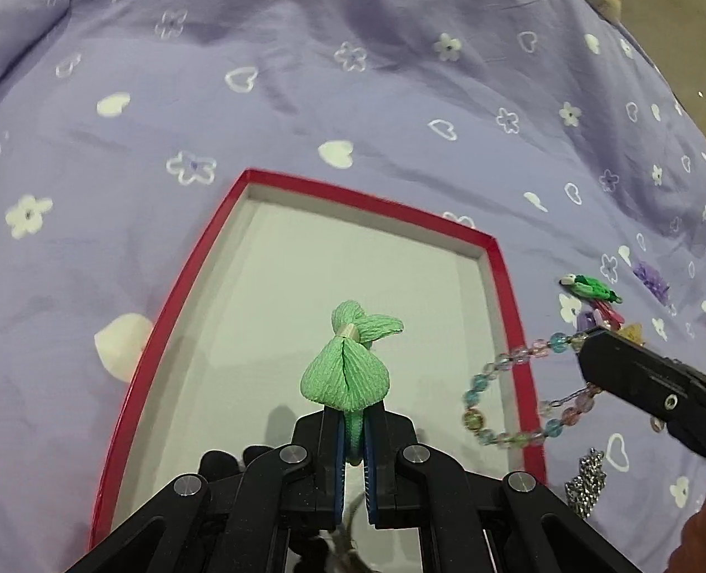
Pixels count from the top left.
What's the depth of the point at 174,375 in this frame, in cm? 15.8 centimetres
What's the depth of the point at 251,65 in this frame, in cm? 31.7 centimetres
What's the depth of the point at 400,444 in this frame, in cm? 8.3 centimetres
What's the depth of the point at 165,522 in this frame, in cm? 5.0 centimetres
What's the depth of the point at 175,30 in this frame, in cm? 29.2 centimetres
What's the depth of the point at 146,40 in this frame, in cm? 28.4 centimetres
